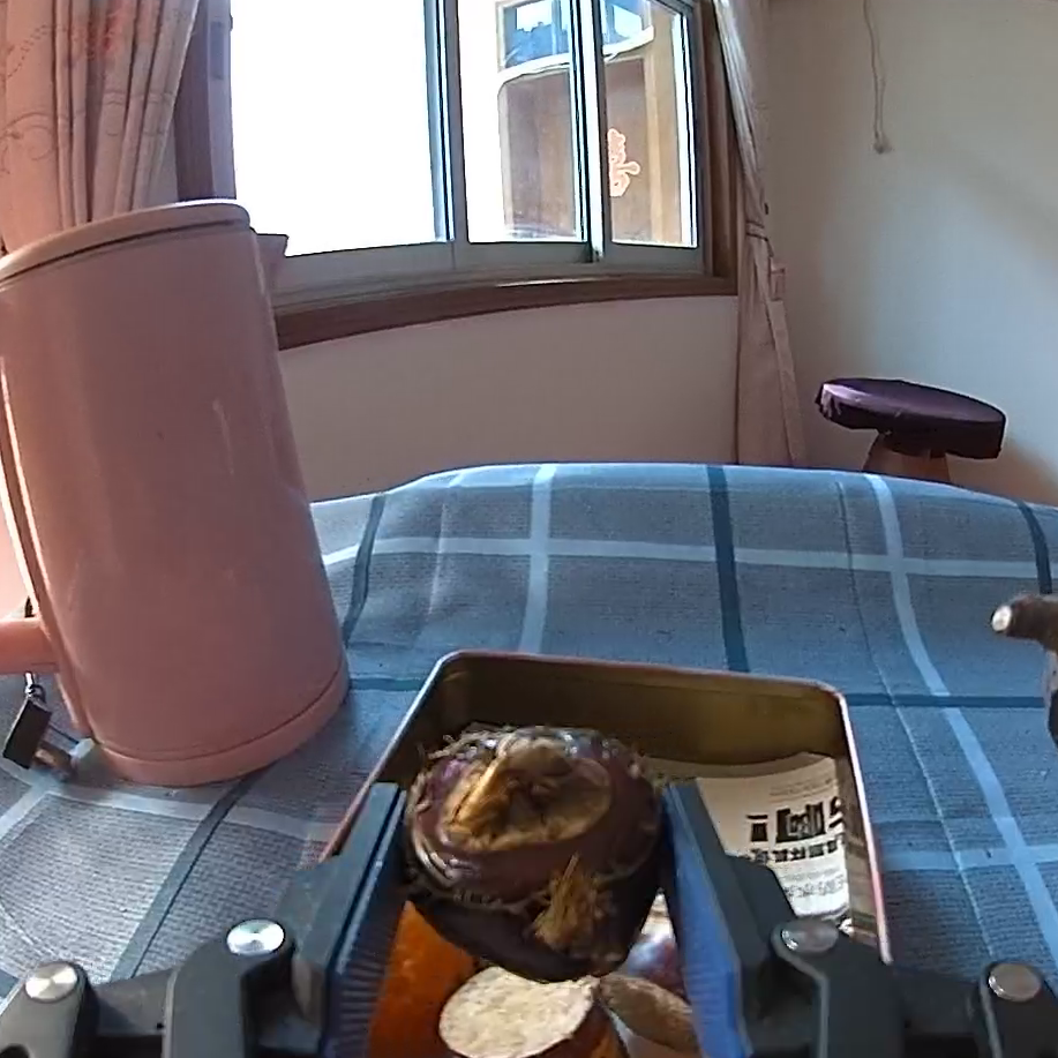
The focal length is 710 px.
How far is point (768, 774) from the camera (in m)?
0.26
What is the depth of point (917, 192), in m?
1.84
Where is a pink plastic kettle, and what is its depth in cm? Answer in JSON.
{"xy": [121, 347], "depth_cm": 20.6}
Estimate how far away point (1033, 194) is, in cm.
157.5
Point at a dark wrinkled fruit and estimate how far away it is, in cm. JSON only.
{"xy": [531, 832], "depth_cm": 9.9}
